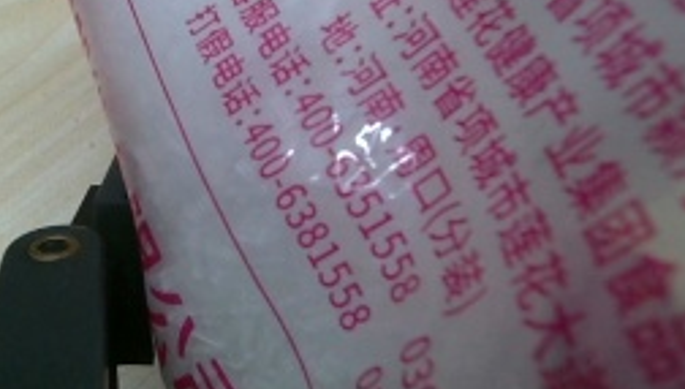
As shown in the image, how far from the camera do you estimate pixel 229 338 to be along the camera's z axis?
75mm

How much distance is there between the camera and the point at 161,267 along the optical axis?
79 mm

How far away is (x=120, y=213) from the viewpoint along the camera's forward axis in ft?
0.27

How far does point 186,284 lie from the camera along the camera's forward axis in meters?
0.08

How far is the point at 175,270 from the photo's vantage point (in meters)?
0.08

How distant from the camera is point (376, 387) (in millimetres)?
69

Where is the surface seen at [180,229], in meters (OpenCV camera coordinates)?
(-0.022, 0.005, 0.079)

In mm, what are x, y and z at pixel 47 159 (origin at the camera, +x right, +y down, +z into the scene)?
(-62, -7, 116)

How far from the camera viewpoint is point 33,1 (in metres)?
0.13

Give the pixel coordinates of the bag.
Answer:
(490, 167)

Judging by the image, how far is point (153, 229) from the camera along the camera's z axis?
8.0 centimetres
